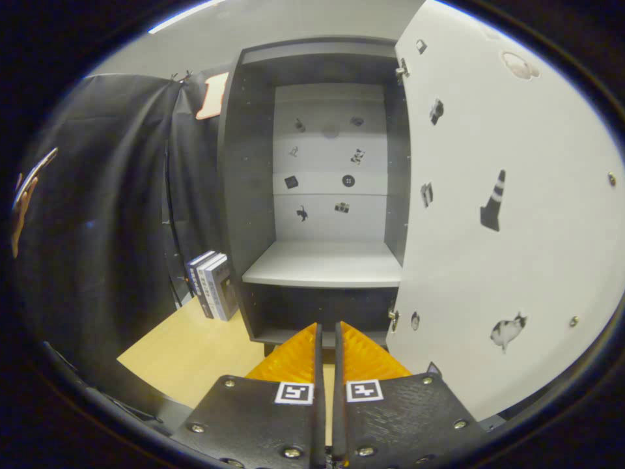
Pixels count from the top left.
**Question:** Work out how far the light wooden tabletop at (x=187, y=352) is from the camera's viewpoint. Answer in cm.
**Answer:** 50.4 centimeters

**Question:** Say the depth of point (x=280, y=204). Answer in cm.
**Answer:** 66.2 centimeters

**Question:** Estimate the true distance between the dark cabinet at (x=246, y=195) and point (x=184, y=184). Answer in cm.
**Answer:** 65.9 centimeters

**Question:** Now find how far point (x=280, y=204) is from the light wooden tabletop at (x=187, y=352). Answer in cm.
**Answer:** 64.4 centimeters

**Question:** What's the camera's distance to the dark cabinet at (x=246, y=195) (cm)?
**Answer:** 45.6 centimeters

